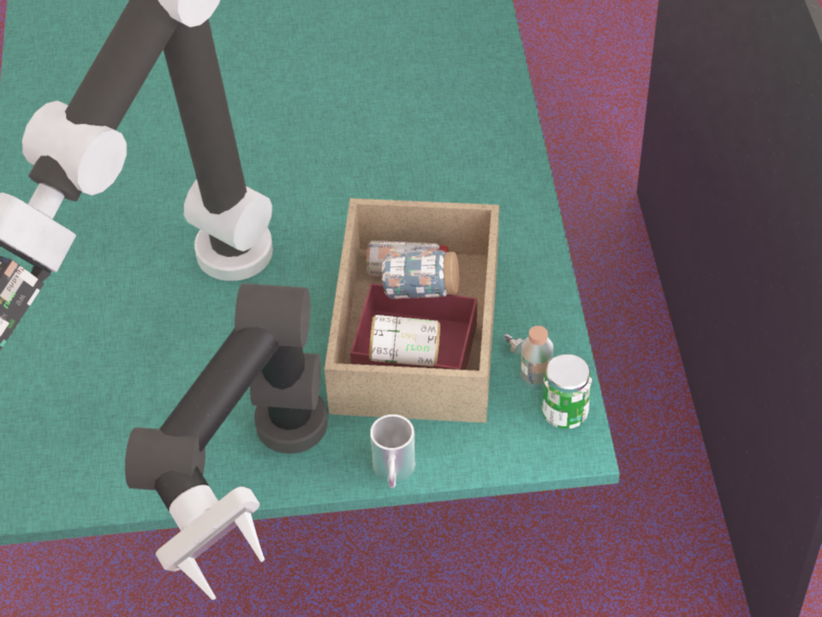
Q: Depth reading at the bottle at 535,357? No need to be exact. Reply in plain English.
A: The distance from the camera to the bottle at 535,357 is 2.7 m.
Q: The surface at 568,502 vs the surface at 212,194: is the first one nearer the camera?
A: Nope
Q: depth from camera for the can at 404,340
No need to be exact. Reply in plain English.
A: From where the picture was taken, the can at 404,340 is about 2.6 m away.
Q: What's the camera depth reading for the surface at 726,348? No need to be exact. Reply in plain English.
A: The z-distance from the camera to the surface at 726,348 is 3.3 m.
